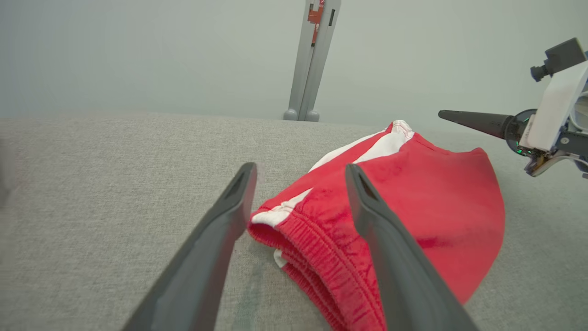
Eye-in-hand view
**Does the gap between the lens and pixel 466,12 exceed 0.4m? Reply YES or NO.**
YES

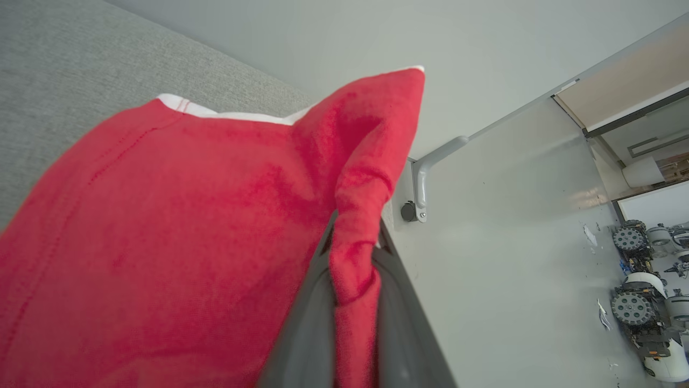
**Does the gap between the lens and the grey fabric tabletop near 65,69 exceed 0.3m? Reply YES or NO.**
NO

